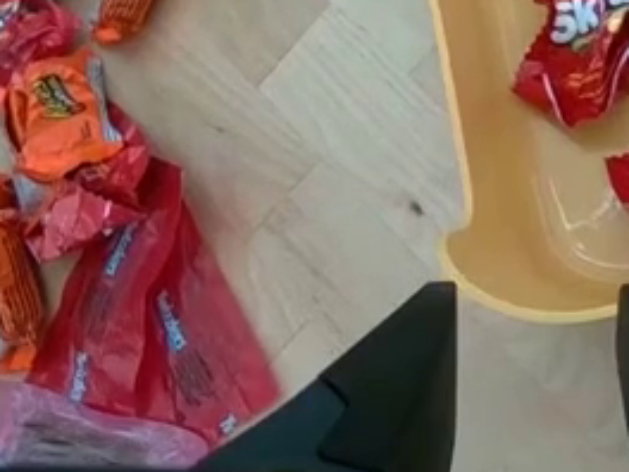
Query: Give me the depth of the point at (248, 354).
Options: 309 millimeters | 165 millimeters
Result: 309 millimeters
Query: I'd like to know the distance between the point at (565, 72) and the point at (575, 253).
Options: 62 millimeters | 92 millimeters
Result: 62 millimeters
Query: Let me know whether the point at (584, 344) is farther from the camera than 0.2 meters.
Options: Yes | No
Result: Yes
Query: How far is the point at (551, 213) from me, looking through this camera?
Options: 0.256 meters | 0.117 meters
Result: 0.256 meters
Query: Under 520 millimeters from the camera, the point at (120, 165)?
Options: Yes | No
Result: Yes
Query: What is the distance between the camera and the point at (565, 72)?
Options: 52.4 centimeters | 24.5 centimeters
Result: 24.5 centimeters
